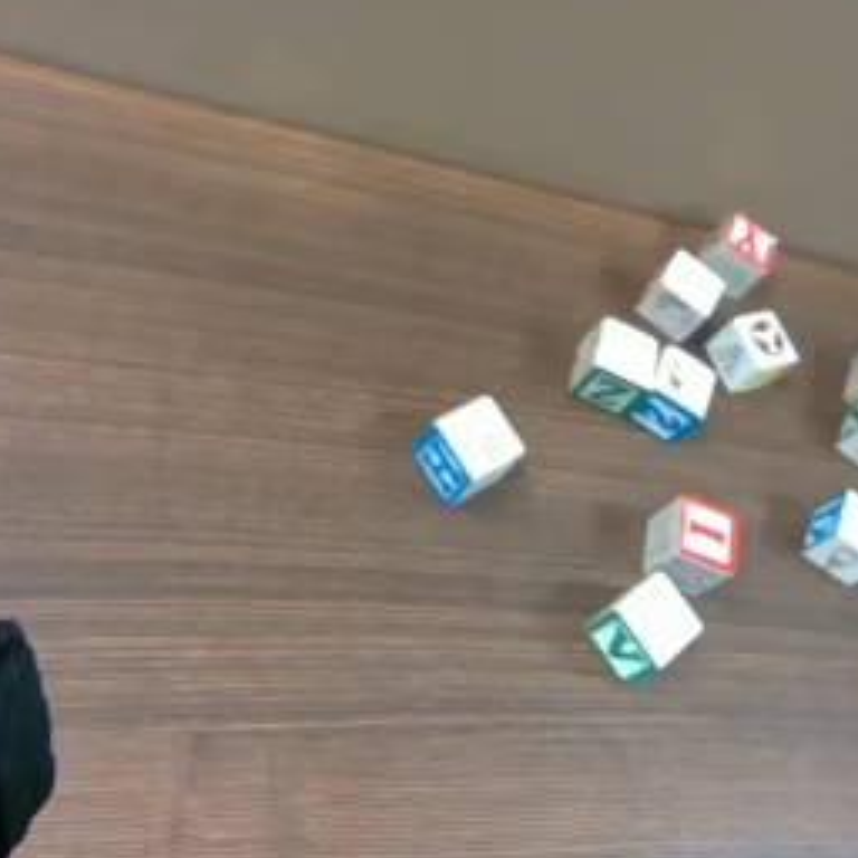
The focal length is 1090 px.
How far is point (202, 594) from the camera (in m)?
0.398
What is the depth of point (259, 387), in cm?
45.4
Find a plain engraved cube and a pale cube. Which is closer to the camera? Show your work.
Plain engraved cube: at (645, 628), depth ≈ 43.7 cm
Pale cube: at (852, 527), depth ≈ 52.1 cm
Depths: 43.7 < 52.1
Closer to the camera: plain engraved cube
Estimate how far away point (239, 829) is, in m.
0.361
